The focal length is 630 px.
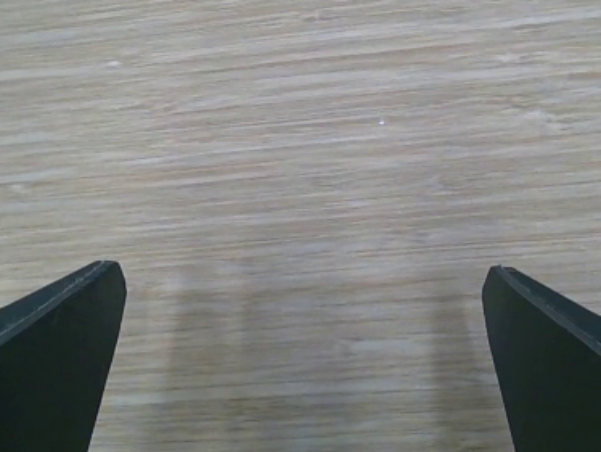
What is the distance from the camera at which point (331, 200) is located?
201mm

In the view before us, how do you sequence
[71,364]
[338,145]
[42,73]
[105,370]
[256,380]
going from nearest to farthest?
[71,364] → [105,370] → [256,380] → [338,145] → [42,73]

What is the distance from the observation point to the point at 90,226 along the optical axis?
0.21 meters

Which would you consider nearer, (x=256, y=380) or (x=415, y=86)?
(x=256, y=380)

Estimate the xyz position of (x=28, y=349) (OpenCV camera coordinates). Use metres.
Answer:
(-0.045, 0.020, 0.104)

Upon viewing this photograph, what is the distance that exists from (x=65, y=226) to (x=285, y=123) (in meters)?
0.08

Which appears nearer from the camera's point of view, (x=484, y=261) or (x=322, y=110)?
(x=484, y=261)

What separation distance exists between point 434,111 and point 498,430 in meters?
0.10

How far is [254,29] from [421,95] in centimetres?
6.8

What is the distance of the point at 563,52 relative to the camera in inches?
8.33

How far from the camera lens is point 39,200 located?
21.6 centimetres

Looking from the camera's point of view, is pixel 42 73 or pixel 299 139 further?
pixel 42 73

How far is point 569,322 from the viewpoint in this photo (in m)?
0.11

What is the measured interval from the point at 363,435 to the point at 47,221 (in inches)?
4.91

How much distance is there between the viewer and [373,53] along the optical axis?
0.726 feet

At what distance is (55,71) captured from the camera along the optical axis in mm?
237

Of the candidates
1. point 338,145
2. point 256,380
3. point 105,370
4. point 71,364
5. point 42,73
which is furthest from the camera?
point 42,73

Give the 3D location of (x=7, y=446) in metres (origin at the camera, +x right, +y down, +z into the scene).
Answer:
(-0.045, 0.034, 0.098)

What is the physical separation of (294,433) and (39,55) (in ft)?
0.56

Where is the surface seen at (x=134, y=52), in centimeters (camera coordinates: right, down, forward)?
(-6.3, -6.5, 23.6)

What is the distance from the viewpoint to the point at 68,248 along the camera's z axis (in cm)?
20.7

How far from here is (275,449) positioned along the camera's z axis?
175 mm

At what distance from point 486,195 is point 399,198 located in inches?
1.06
